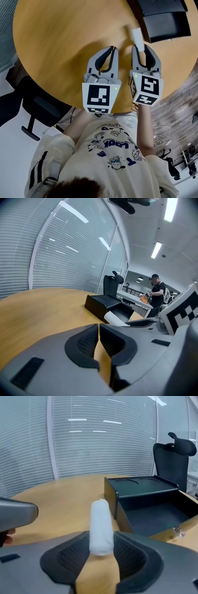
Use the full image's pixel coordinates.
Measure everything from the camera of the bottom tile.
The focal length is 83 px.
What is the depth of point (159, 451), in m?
0.504
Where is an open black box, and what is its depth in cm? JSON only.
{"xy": [157, 507], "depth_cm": 23.9}
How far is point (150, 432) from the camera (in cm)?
71.5
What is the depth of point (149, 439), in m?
0.748
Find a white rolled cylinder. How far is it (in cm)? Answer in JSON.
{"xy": [102, 527], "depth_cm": 11.2}
